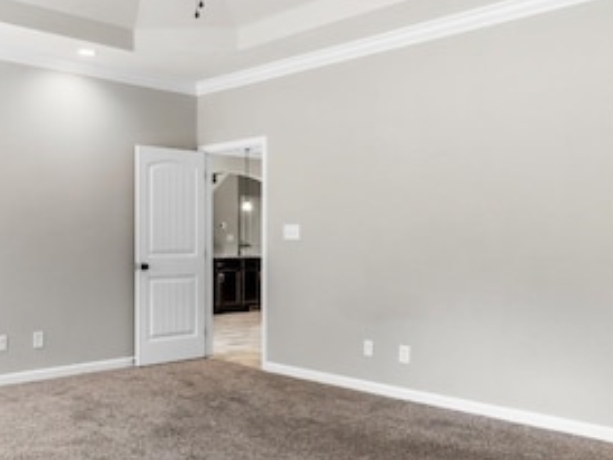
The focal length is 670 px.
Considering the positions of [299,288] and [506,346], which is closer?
[506,346]

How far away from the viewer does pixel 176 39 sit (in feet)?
17.3

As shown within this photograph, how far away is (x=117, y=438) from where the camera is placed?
3.79m

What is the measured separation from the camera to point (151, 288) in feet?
19.6

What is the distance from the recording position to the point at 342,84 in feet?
18.0

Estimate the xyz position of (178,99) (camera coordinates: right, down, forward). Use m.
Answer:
(-1.24, -1.24, 6.35)

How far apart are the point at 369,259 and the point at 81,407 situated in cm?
240

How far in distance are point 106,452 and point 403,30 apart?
352 centimetres

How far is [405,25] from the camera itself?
197 inches

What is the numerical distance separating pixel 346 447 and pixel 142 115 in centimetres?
356

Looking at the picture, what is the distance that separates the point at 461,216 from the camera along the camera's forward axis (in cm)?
487

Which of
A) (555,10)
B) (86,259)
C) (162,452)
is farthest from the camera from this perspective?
(86,259)

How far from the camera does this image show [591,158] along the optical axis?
4388 mm

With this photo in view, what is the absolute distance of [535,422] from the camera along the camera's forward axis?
14.8 feet

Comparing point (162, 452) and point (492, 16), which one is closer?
point (162, 452)

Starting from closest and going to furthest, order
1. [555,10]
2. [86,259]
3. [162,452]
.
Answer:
1. [162,452]
2. [555,10]
3. [86,259]

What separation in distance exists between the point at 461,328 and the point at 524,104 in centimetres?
152

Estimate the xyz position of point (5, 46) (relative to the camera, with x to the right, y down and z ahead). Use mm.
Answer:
(-2313, -1423, 4883)

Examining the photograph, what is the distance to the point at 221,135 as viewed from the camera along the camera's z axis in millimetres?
6353

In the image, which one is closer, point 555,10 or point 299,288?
point 555,10

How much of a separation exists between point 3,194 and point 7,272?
2.04 feet

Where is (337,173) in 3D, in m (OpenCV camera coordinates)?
(0.21, -0.44, 5.52)

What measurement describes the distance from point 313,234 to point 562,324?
6.51ft
